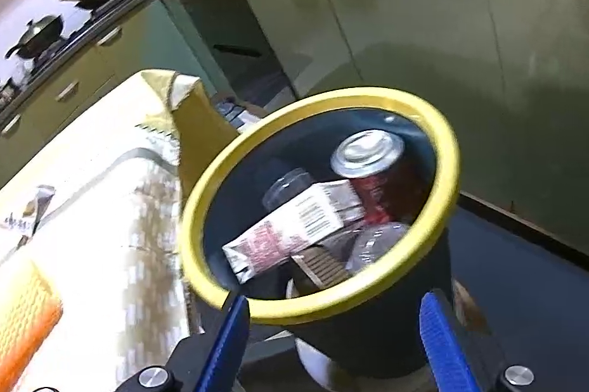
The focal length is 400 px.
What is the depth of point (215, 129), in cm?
62.3
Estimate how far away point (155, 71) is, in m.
0.526
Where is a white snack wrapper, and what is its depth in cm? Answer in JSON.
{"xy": [317, 213], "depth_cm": 29.3}
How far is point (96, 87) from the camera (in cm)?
161.2
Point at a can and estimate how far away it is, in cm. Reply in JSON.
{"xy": [373, 159], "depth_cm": 34.5}
